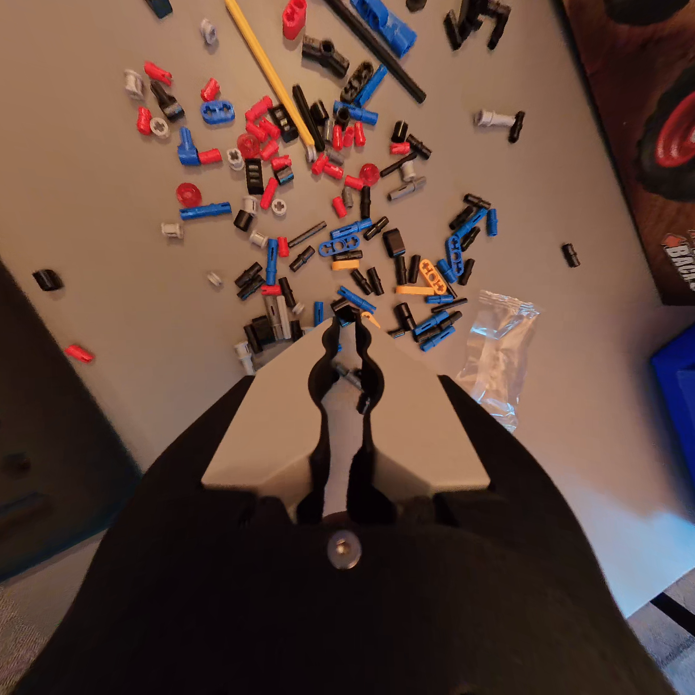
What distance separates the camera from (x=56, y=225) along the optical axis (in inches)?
5.32

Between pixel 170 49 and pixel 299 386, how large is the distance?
6.81 inches

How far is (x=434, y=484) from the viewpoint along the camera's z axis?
0.063 m

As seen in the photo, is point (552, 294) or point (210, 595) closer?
point (210, 595)

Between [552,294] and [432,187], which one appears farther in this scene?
[552,294]

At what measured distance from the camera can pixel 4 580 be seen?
0.132 metres

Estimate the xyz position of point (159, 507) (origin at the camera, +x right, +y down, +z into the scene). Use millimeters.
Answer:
(-38, 32, 59)

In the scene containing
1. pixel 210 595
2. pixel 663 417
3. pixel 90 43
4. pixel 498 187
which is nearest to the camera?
pixel 210 595

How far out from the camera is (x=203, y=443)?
0.072 metres

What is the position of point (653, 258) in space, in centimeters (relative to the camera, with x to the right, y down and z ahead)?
(21.5, -6.2, 20.5)

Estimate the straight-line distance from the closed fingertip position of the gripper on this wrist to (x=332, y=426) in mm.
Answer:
67

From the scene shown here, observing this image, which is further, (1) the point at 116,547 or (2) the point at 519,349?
(2) the point at 519,349

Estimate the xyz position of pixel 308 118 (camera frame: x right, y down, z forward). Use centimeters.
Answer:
(-2.0, -11.6, 14.9)

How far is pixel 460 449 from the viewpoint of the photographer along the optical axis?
71 mm

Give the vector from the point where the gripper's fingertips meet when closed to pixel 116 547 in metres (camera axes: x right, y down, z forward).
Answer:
(-0.042, 0.051, -0.100)

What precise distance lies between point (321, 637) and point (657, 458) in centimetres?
32.3

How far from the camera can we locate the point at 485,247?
0.183 meters

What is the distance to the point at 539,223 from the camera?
0.618ft

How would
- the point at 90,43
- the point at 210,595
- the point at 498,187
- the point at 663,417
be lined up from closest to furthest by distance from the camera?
the point at 210,595
the point at 90,43
the point at 498,187
the point at 663,417

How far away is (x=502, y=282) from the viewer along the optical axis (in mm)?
188

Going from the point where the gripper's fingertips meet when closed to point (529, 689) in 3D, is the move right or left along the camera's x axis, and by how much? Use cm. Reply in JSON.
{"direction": "right", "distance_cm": 2.2}

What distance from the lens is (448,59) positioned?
164mm

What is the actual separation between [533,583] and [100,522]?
17.7cm

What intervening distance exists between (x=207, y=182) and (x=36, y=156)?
2.79 inches

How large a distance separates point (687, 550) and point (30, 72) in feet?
1.779

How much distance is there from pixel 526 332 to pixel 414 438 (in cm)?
15.7

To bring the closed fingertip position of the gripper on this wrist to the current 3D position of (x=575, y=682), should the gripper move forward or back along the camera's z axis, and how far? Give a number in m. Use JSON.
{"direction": "back", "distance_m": 0.115}
